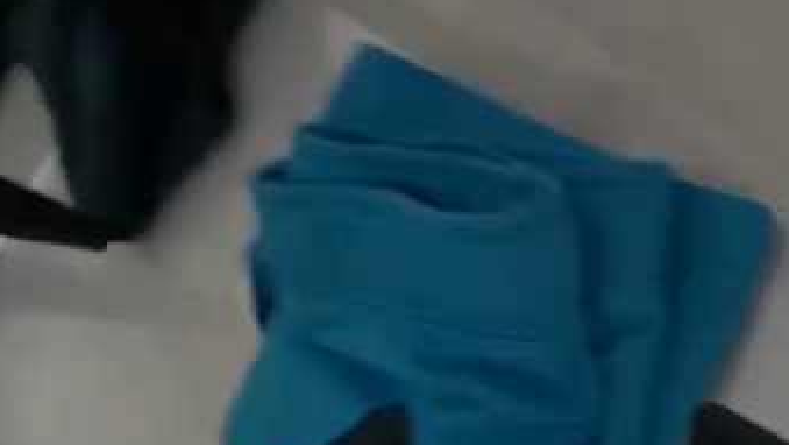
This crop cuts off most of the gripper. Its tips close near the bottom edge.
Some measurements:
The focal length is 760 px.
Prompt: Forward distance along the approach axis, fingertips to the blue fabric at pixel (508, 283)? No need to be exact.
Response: 8 centimeters

